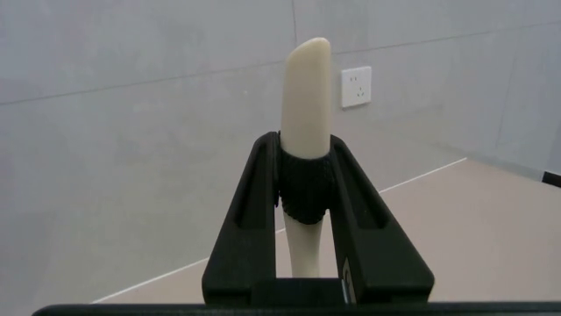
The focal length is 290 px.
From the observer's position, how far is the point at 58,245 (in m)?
0.42

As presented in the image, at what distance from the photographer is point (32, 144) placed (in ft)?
1.21

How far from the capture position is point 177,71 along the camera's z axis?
16.03 inches

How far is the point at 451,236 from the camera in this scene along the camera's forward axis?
1.777 feet

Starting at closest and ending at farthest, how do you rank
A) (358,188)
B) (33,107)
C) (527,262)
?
1. (358,188)
2. (33,107)
3. (527,262)

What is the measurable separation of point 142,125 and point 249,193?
38.3cm

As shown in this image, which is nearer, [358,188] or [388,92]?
[358,188]

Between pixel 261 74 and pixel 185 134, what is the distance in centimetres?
15.3

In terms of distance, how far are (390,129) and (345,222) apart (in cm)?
59.6

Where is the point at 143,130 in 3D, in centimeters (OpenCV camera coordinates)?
(-19.7, -4.5, 41.5)

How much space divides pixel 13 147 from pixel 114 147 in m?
0.11

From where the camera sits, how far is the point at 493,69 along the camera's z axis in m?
0.71

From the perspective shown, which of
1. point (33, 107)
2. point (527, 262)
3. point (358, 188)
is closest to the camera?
point (358, 188)

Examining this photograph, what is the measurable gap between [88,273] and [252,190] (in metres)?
0.51

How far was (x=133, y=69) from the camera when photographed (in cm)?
38.3

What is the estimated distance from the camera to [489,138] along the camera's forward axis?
2.636 feet

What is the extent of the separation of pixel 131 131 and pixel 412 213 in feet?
1.78

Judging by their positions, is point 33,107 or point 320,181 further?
point 33,107

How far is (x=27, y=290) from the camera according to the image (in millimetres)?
428

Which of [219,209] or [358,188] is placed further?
[219,209]

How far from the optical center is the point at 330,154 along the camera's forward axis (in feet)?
0.32

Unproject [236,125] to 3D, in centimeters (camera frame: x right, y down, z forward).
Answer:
(-7.1, -5.9, 47.2)

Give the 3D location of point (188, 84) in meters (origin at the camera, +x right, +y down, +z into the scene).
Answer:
(-0.134, -0.112, 0.419)
